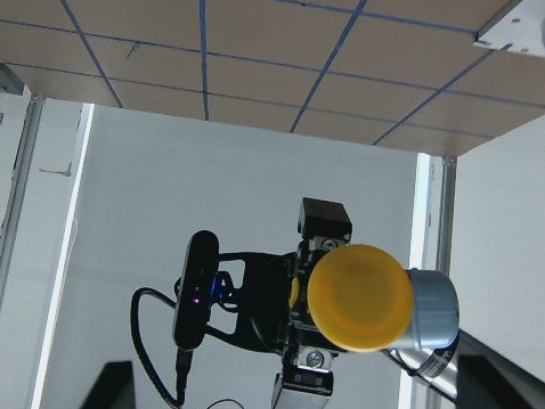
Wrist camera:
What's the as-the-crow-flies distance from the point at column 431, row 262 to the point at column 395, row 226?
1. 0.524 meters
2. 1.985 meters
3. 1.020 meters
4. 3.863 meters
3. 1.020 meters
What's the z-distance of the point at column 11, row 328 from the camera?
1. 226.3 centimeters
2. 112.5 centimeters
1. 226.3 centimeters
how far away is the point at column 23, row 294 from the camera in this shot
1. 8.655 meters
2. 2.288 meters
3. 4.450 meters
2. 2.288 meters
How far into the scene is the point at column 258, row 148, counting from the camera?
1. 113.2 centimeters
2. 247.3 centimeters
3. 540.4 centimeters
2. 247.3 centimeters
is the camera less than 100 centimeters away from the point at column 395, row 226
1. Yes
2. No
2. No
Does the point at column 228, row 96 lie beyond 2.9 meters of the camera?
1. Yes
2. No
2. No
